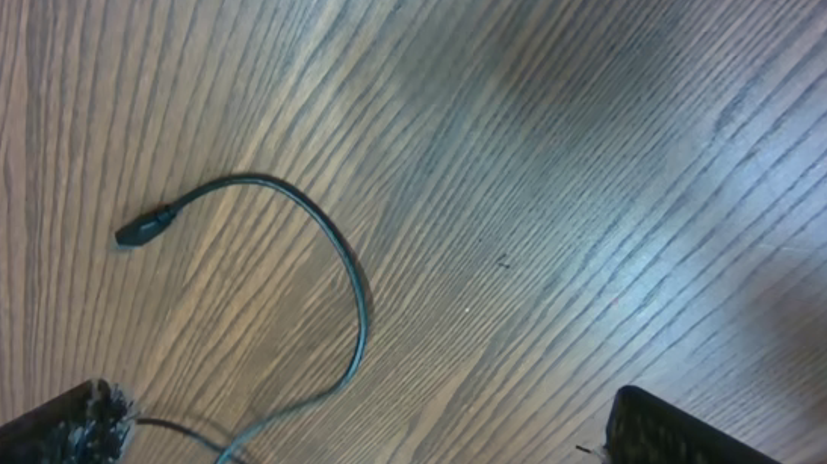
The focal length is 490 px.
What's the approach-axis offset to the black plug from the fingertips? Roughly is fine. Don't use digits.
eighteen centimetres

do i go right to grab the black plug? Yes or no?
no

